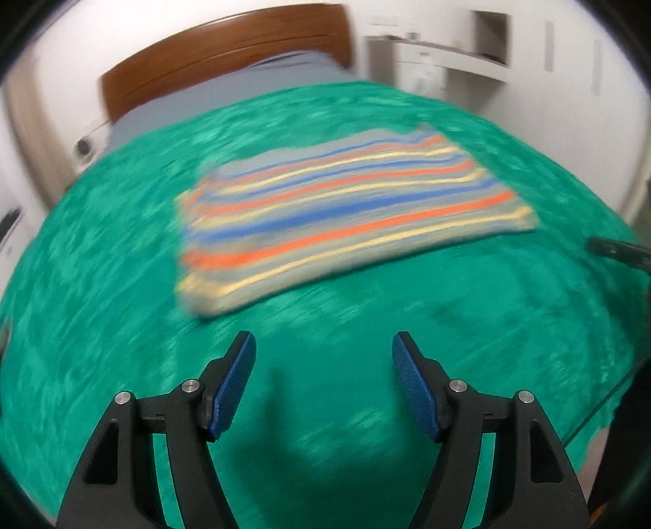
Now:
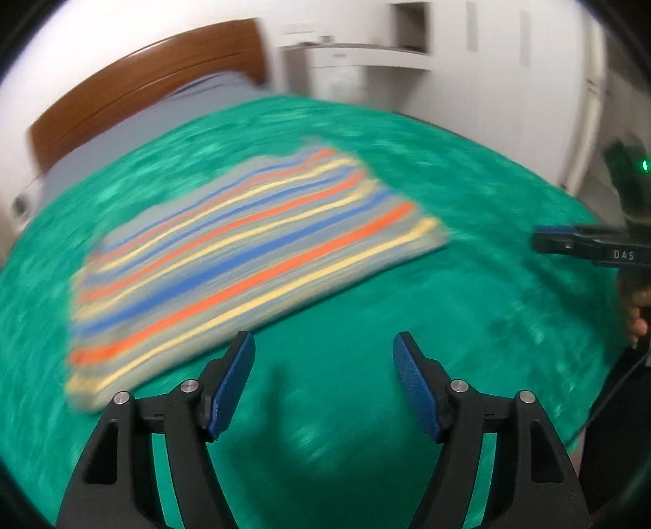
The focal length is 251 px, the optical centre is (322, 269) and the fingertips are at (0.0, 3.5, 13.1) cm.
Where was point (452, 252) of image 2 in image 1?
[538, 237]
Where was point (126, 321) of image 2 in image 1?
[261, 234]
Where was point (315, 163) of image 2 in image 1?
[432, 145]
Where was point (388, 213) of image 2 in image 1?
[497, 195]
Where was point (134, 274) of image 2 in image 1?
[265, 199]
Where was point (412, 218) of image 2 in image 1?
[514, 203]
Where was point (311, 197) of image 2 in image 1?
[435, 170]
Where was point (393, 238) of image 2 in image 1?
[500, 214]
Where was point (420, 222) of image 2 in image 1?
[520, 208]
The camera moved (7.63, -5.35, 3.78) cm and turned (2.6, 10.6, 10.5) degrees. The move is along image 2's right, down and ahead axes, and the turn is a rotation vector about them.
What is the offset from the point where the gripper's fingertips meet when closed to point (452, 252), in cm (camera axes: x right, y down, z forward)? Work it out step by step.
In image 1: (538, 237)
Lens distortion: too large to triangulate
Estimated depth: about 20.9 cm
Right of the camera: about 12.0 cm
Down from the camera: about -1.5 cm
From the fingertips = (right, down, depth) - fingertips = (12.0, -1.5, 20.9) - (0.0, 3.5, 13.1) = (12.0, -5.0, 7.8) cm
Would closing now pinch that exact spot? no
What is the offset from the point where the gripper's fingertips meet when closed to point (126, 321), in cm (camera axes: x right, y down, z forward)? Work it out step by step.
In image 1: (261, 234)
Lens distortion: too large to triangulate
Estimated depth: about 17.2 cm
Right of the camera: about -17.6 cm
Down from the camera: about 4.7 cm
From the fingertips = (right, down, depth) - fingertips = (-17.6, 4.7, 17.2) - (0.0, 3.5, 13.1) = (-17.6, 1.2, 4.1) cm
Would closing now pinch that exact spot? no
